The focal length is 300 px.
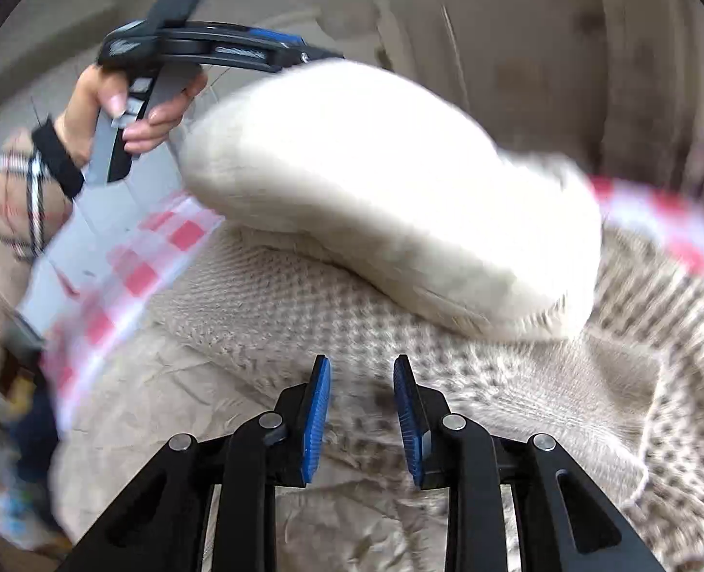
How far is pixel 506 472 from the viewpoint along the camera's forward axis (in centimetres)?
5.9

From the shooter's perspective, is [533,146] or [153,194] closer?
[533,146]

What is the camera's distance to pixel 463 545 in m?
0.036

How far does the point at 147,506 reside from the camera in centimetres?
4.2

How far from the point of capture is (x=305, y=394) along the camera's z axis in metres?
0.092

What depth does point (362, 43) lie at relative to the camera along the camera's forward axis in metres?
0.752

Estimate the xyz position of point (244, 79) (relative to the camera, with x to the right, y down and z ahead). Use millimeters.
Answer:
(-493, -936, 1062)

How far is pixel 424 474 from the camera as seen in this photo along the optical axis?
0.202 ft

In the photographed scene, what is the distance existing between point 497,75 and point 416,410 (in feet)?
3.204

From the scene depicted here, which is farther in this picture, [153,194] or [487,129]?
[153,194]

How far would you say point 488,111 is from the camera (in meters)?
0.753

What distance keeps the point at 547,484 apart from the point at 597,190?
12.28 inches

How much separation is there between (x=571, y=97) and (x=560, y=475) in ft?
3.258

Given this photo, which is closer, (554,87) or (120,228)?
(554,87)

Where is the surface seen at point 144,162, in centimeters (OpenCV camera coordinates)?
(-152.0, -91.4, 166.8)

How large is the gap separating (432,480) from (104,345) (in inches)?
15.14

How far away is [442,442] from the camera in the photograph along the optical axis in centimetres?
6.9

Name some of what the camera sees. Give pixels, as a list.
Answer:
- quilted coat [175,408]
- knitted garment [455,350]
